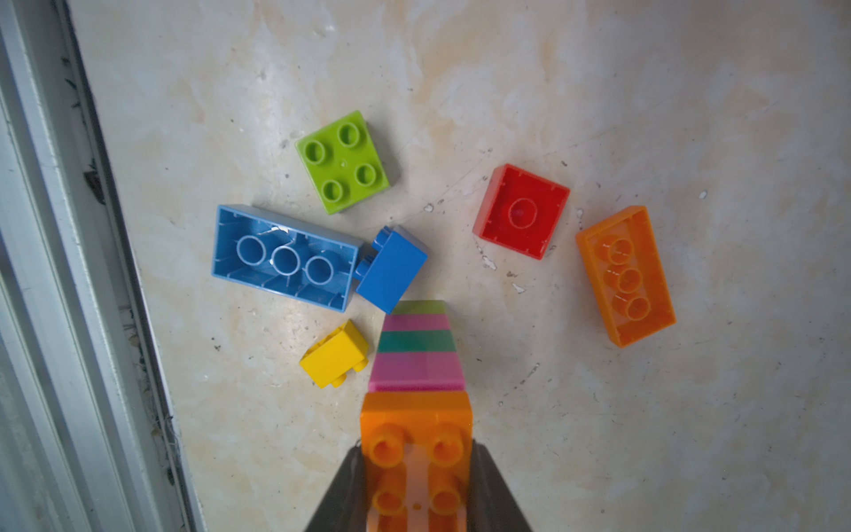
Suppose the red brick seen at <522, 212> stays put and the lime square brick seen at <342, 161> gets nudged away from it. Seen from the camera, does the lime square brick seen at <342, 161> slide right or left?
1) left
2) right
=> 1
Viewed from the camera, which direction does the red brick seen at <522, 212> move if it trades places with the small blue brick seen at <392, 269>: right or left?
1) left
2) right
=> 1
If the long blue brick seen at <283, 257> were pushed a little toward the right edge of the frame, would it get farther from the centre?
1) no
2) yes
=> 1
